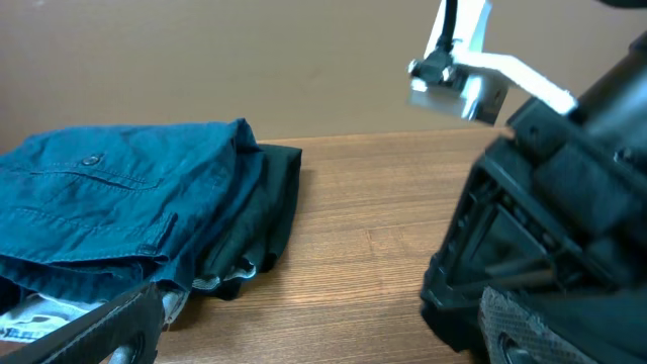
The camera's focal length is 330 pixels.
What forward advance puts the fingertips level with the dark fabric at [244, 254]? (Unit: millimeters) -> Approx. 156 millimeters
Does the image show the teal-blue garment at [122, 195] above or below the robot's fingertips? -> Above
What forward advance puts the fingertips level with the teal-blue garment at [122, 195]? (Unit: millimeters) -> Approx. 180 millimeters
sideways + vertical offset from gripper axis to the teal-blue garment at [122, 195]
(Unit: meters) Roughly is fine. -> Left 0.18 meters, down 0.06 meters
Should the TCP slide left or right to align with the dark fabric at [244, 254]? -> Left
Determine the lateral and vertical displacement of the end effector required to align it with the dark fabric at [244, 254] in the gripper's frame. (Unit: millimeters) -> Left 69 millimeters, down 108 millimeters
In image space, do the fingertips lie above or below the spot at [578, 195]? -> Below
